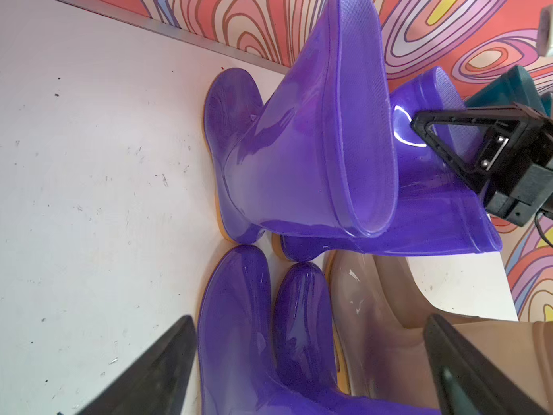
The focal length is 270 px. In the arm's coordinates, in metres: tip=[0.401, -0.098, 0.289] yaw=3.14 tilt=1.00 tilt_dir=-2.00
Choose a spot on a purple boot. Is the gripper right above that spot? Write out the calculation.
Purple boot: at (304, 353)
Spot straight below the gripper: (182, 311)
Error right in the image ≈ 0.132 m
Error up in the image ≈ -0.044 m
Image right, in the arm's axes = (cos(yaw), sin(yaw)) = (cos(3.14), sin(3.14)) = (-1.000, 0.002)
Image up, in the arm's axes = (-sin(yaw), cos(yaw)) = (-0.002, -1.000)
Move = error right × image right + error up × image up = 0.132 × (-1.000, 0.002) + (-0.044) × (-0.002, -1.000) = (-0.132, 0.044) m
Target = tip + move = (0.401, -0.098) + (-0.132, 0.044) = (0.269, -0.054) m
Length of the move = √((-0.132)² + 0.044²) = 0.139 m
Lined up (within 0.02 m)? 0.139 ≥ 0.02, so no
